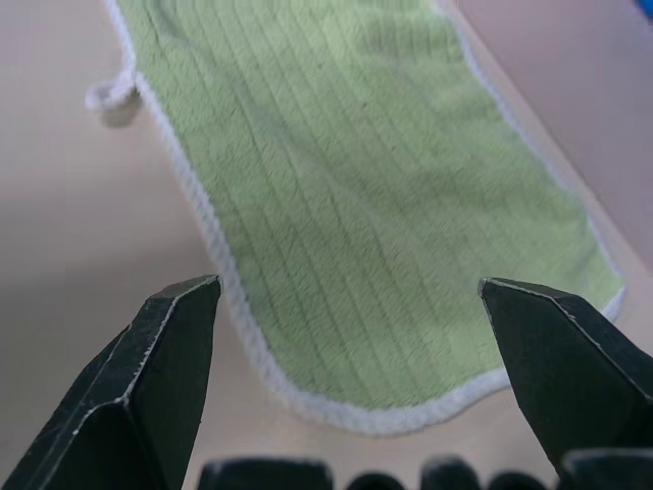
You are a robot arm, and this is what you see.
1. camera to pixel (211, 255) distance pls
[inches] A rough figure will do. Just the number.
8
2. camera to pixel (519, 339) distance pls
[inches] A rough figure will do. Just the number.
3
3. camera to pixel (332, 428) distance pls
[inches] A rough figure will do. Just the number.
7
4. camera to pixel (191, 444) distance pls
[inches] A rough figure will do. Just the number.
3
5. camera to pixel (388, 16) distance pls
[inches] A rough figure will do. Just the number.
11
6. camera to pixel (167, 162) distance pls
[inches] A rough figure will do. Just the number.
8
